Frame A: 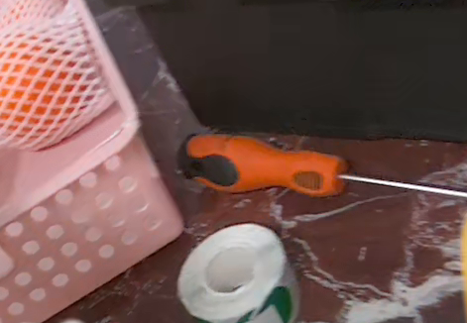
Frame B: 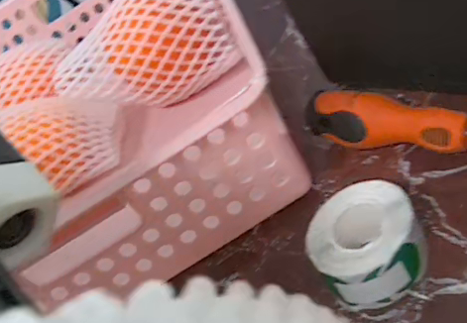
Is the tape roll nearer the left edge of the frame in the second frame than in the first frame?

no

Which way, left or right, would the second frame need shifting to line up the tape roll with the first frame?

left

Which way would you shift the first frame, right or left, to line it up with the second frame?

right

